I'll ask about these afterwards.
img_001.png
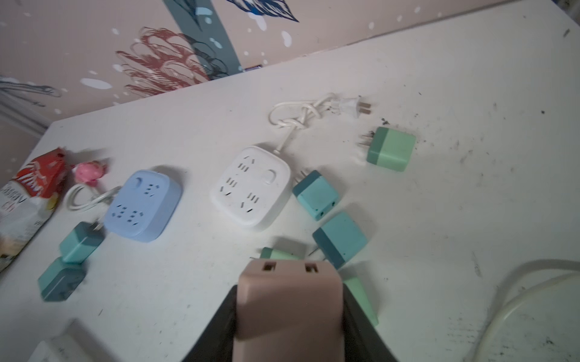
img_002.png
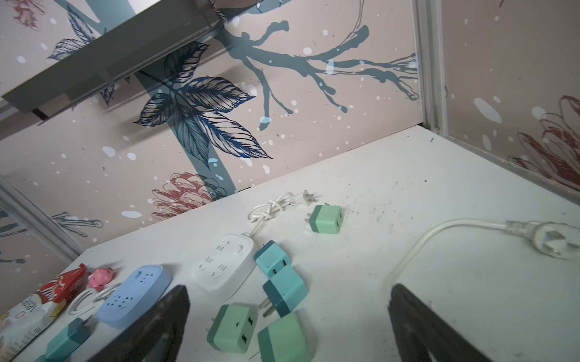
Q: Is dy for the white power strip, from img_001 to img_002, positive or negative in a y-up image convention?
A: negative
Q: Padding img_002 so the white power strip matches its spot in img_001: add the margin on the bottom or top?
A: bottom
